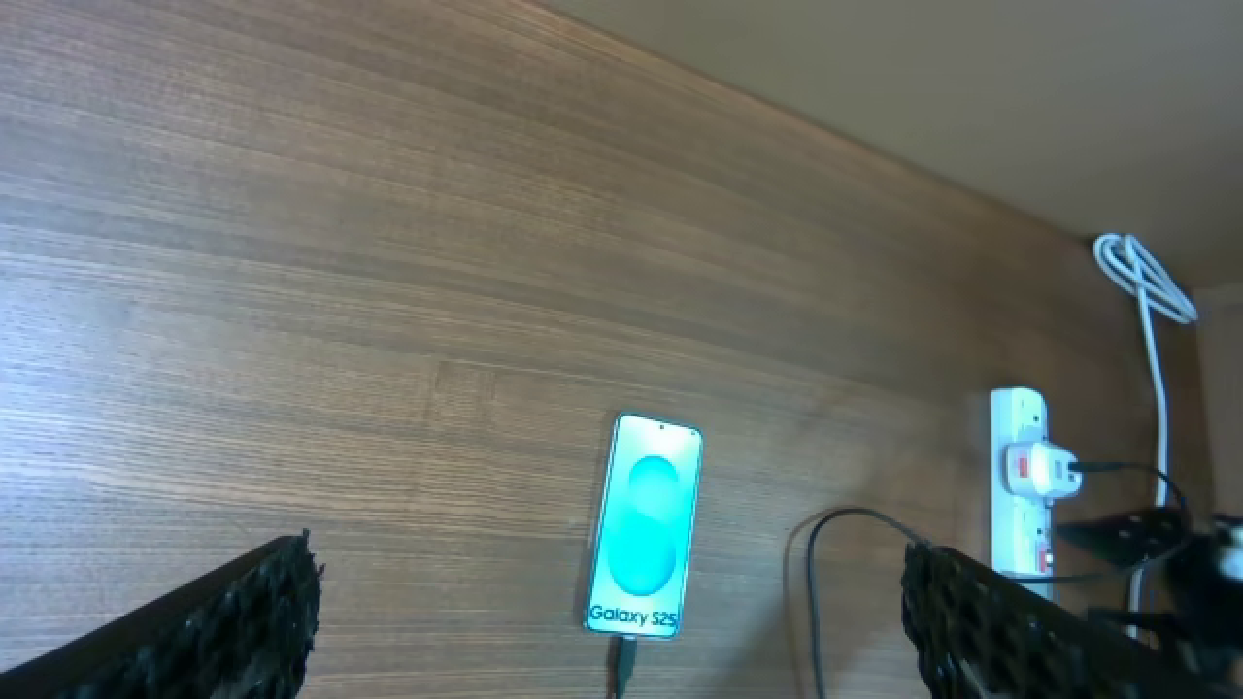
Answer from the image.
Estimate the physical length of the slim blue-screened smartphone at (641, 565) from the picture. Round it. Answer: That's around 14 centimeters.
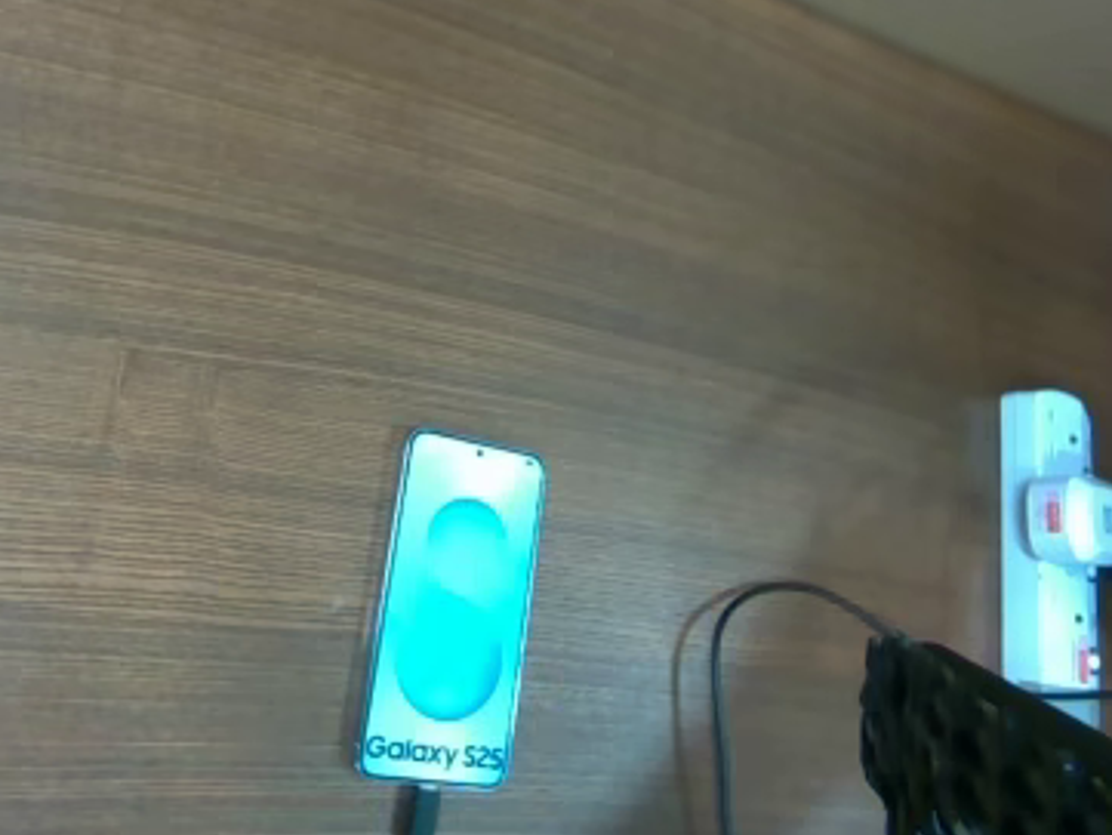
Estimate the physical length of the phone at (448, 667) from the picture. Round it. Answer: That's around 14 centimeters.
